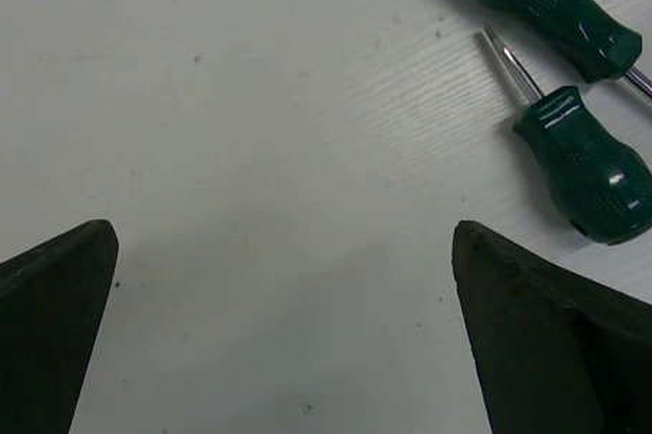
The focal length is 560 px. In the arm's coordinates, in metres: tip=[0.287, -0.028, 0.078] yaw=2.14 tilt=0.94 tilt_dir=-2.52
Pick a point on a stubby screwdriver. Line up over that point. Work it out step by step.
Stubby screwdriver: pixel (602, 185)
Going straight down, the gripper lands at: (300, 223)
Gap right in the image ≈ 0.109 m
Gap up in the image ≈ 0.015 m
Image right, in the arm's axes = (cos(yaw), sin(yaw)) = (cos(2.14), sin(2.14)) = (-0.539, 0.842)
Image up, in the arm's axes = (-sin(yaw), cos(yaw)) = (-0.842, -0.539)
Move = gap right * image right + gap up * image up = 0.109 * (-0.539, 0.842) + 0.015 * (-0.842, -0.539) = (-0.071, 0.084) m
New position = tip + move = (0.287, -0.028) + (-0.071, 0.084) = (0.216, 0.056) m
Length of the move = sqrt((-0.071)^2 + 0.084^2) = 0.110 m
Lined up to begin with (within 0.02 m)? 0.110 >= 0.02, so no
